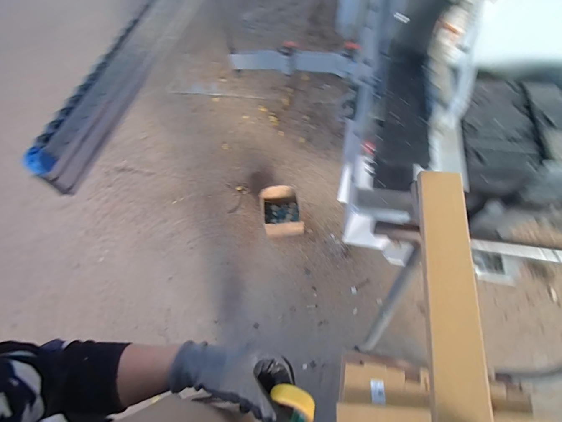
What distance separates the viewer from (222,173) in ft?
5.46

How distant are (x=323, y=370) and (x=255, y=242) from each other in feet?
2.12

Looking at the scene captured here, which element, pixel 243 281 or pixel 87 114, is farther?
pixel 243 281

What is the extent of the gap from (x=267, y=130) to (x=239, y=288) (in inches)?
40.04

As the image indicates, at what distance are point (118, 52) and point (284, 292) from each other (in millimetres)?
1064

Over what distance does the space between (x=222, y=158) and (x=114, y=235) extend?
74.1 cm

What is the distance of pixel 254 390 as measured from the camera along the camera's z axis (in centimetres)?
30.2

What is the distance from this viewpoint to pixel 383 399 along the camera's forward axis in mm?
845

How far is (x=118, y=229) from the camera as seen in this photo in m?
1.48

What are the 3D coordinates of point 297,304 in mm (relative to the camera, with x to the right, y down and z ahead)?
(74, 430, 1248)

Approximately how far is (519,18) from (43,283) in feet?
6.89

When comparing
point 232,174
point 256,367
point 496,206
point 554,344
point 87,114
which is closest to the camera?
point 256,367

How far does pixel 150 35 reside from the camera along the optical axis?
2.589 ft

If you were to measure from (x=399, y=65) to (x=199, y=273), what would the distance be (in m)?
1.19

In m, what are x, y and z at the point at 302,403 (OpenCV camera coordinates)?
(0.025, 0.219, 0.309)

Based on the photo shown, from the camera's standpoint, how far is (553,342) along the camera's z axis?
1.11m

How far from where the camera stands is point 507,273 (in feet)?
2.21

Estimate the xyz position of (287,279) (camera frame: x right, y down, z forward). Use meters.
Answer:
(0.029, 0.325, 1.297)

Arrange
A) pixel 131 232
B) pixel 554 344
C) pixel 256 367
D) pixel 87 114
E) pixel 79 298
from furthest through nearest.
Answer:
1. pixel 131 232
2. pixel 79 298
3. pixel 554 344
4. pixel 87 114
5. pixel 256 367

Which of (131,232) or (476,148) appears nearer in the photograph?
(476,148)

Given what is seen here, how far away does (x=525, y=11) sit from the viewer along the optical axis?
2.222ft

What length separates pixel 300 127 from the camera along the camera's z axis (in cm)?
185.8

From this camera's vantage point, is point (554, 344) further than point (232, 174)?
No
